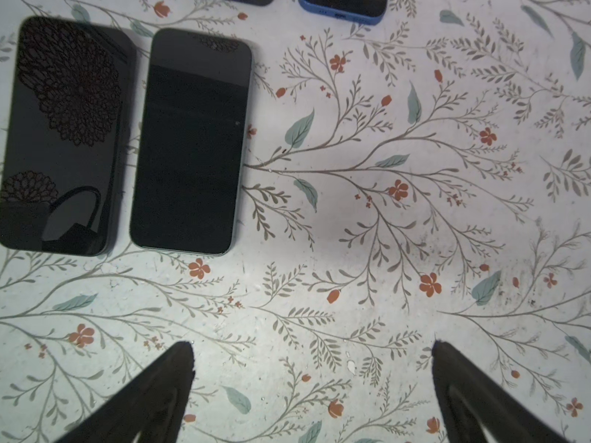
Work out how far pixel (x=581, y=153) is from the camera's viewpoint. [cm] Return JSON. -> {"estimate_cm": 19.9}
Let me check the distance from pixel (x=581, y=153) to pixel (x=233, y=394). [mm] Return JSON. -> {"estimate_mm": 346}
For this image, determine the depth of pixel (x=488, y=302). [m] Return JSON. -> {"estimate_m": 0.196}
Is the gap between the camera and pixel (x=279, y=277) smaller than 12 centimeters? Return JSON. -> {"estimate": false}
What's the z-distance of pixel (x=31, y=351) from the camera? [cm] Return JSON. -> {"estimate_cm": 18.5}
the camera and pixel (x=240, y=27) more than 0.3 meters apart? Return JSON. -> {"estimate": false}
